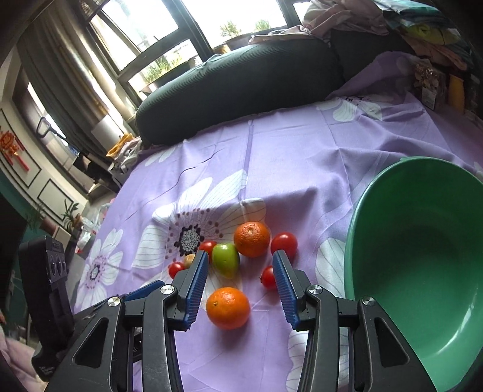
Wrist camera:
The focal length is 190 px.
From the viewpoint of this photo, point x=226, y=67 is 429 millimeters away.
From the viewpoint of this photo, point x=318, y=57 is 347 millimeters away.
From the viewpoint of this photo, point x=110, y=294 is 273 millimeters away.
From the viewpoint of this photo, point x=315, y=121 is 342 millimeters away.
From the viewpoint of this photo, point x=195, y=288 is 88 millimeters away.
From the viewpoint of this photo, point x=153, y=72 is 989 millimeters away.
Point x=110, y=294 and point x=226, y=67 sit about 640 millimeters from each other.
